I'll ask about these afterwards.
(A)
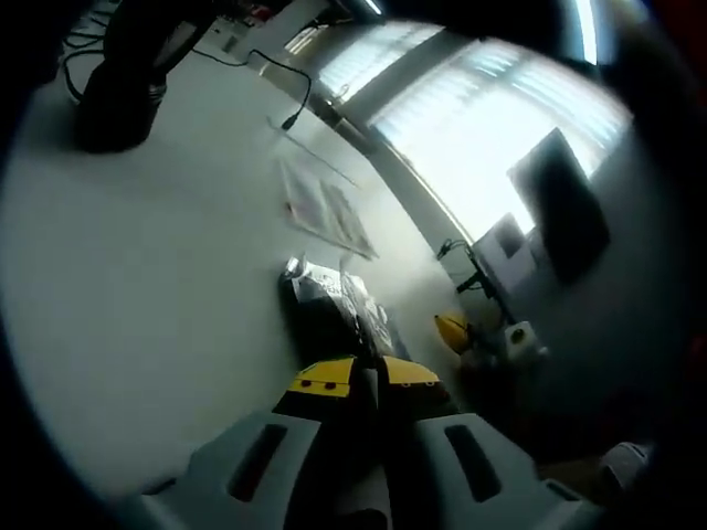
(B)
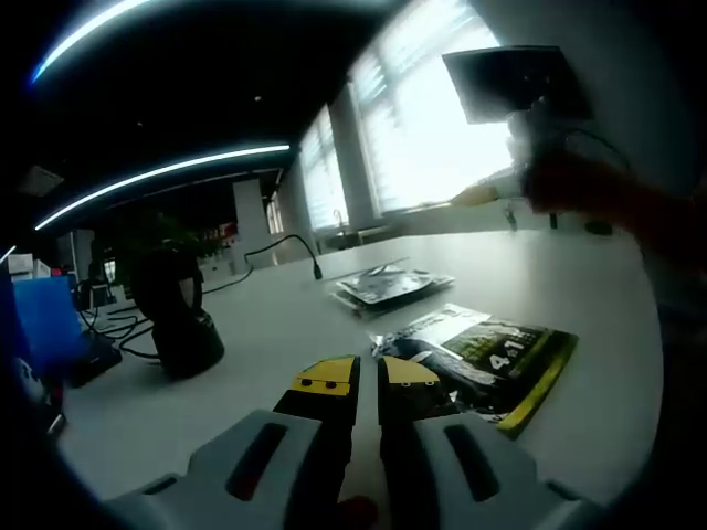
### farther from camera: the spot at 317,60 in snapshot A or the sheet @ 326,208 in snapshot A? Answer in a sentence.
The spot at 317,60 in snapshot A is the farther one.

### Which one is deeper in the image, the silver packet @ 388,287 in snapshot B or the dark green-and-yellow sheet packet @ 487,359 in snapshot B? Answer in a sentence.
The silver packet is deeper.

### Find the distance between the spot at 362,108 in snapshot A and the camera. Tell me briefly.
Roughly 208.3 cm from the viewpoint.

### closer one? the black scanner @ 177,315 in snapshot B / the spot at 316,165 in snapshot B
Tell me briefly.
Looks like the black scanner @ 177,315 in snapshot B.

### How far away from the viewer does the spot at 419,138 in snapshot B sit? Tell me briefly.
Somewhere near 167.0 cm.

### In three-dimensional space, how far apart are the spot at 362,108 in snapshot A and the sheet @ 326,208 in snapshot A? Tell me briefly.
Looks like 228.2 cm.

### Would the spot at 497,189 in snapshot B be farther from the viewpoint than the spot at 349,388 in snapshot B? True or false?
True.

